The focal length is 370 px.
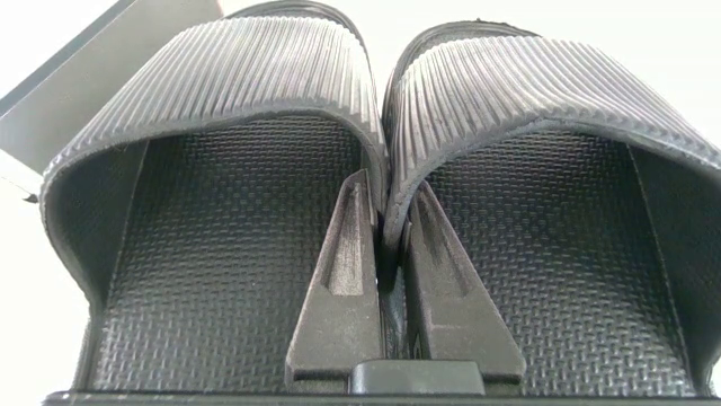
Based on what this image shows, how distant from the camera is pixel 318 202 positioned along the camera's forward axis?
117 mm

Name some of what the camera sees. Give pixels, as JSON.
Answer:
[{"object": "black slippers", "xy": [225, 227]}]

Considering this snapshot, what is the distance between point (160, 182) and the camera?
0.382ft

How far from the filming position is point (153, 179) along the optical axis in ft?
0.383
